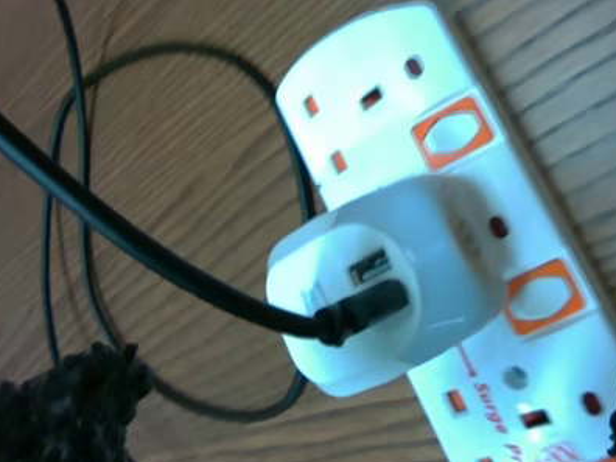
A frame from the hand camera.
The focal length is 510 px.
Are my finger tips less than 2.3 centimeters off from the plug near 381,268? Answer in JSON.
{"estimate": false}
